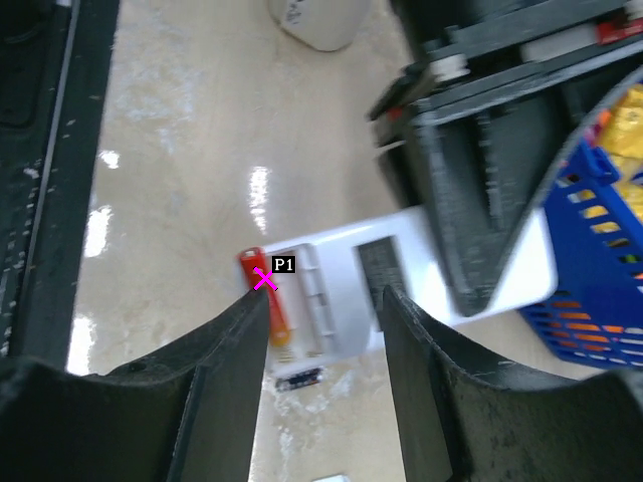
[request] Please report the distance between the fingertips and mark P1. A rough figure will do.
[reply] about 1 inch
